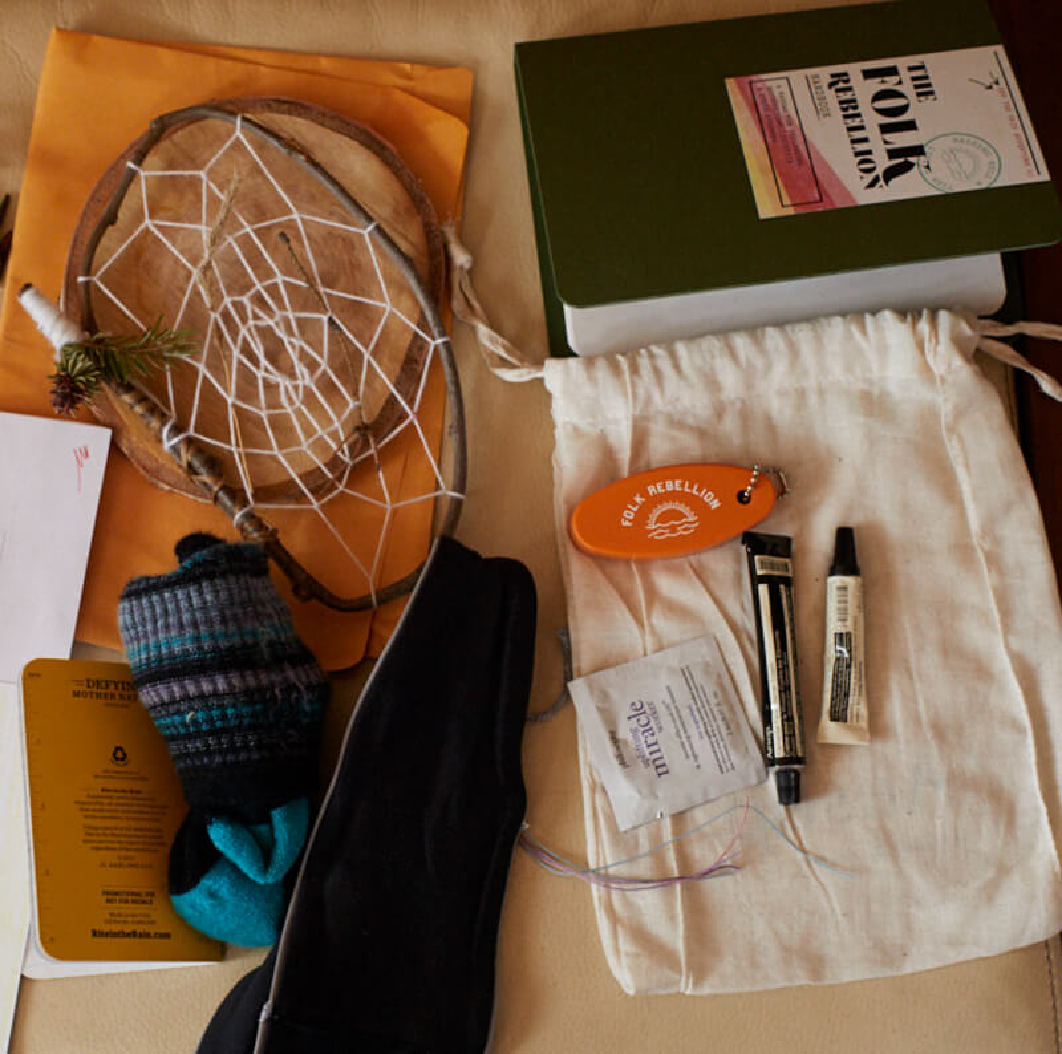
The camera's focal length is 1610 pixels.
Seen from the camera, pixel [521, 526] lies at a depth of 72.4 cm.
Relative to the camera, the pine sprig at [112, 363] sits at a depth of 68.0 cm.
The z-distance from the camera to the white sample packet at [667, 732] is 68.4 cm.
